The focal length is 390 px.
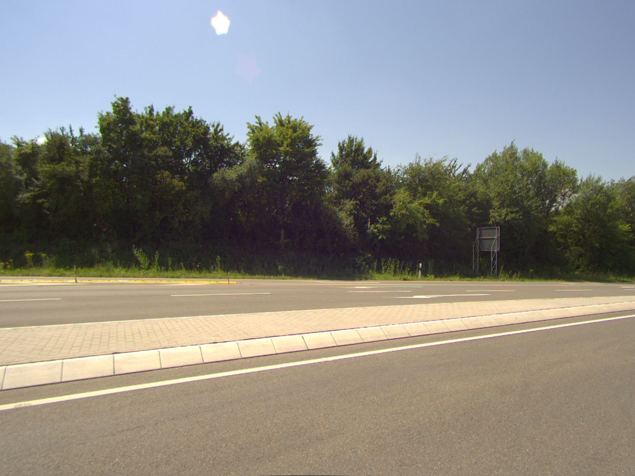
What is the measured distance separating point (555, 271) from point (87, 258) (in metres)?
39.0

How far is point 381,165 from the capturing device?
3406 centimetres

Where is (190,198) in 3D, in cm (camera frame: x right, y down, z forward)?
(-857, -256, 2612)

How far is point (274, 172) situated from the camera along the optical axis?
26173 mm

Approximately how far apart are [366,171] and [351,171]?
130 centimetres

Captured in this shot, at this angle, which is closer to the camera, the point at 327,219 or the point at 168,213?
the point at 168,213

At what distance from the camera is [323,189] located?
3024 centimetres

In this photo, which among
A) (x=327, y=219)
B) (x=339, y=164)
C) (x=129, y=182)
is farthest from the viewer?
(x=339, y=164)

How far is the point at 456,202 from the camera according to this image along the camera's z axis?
35775 millimetres

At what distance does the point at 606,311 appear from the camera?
9.73 metres

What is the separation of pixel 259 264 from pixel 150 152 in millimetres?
10197

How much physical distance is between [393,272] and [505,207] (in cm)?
1527

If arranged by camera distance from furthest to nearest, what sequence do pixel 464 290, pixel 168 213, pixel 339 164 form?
pixel 339 164 → pixel 168 213 → pixel 464 290

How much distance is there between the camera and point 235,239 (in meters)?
28.3

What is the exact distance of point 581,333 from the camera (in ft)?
23.0

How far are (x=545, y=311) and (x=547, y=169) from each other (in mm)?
31857

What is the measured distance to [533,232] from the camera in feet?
138

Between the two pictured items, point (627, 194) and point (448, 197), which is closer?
point (448, 197)

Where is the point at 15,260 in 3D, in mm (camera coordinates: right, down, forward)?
(-17435, 1252, 22065)

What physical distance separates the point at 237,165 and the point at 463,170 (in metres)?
31.6

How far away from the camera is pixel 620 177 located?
5202 centimetres

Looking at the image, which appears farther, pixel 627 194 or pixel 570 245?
pixel 627 194

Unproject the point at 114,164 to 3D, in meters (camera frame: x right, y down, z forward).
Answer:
(-12.94, -4.52, 24.65)
